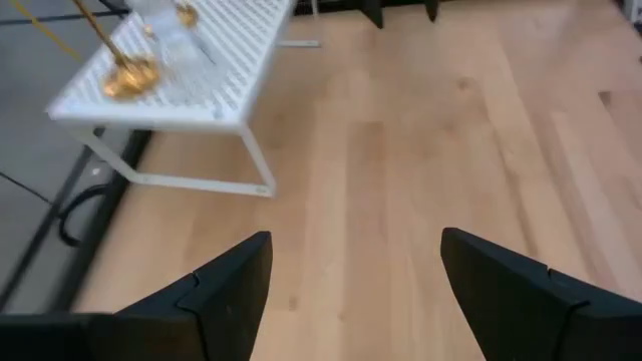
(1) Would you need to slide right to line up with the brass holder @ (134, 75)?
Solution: No
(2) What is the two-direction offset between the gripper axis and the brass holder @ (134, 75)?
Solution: Left 20.3cm / up 4.7cm
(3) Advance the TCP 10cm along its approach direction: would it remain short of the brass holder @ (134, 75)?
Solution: Yes
